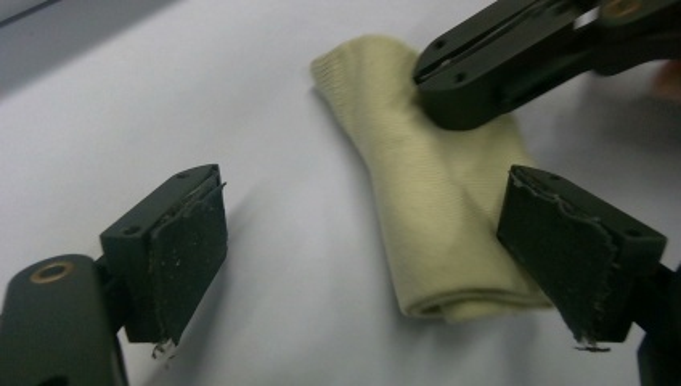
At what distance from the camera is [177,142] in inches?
4.65

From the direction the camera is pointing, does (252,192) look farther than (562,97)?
No

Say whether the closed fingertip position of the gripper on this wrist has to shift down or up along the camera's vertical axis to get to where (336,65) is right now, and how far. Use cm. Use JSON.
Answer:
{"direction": "up", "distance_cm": 3.5}

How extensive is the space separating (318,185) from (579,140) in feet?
0.369

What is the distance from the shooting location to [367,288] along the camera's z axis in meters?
0.106

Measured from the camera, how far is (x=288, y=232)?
110 millimetres

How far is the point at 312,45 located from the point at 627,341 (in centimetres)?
15.4

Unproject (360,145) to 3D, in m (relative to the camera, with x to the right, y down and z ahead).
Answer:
(0.006, -0.014, 0.104)

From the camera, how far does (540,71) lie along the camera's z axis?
0.294ft

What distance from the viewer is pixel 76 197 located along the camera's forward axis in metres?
0.105

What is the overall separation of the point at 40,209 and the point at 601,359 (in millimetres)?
176

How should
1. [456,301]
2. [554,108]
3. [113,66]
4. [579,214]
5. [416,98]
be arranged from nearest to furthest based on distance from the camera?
[579,214] → [456,301] → [416,98] → [113,66] → [554,108]

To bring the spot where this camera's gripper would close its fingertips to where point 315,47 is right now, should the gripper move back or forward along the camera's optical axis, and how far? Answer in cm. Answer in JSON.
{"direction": "forward", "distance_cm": 3.9}

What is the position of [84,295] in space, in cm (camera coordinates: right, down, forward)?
(-3.7, 1.5, 5.0)

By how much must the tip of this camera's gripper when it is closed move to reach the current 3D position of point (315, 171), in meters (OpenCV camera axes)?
(-0.013, -0.003, 0.013)

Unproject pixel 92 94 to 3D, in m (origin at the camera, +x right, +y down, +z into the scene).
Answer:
(-0.087, -0.035, 0.121)

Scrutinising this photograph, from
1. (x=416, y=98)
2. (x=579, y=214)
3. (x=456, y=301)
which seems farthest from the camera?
(x=416, y=98)

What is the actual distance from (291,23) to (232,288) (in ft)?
0.372

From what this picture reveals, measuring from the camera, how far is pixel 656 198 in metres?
0.137

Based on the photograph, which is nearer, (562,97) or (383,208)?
(383,208)

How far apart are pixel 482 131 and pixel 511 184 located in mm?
22

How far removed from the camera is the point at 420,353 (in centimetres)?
10.0

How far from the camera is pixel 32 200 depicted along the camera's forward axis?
0.103 metres

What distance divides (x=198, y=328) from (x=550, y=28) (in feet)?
0.387

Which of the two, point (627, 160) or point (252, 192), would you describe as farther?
point (627, 160)

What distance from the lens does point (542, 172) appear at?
0.264 feet

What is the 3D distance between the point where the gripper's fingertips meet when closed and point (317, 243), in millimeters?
24
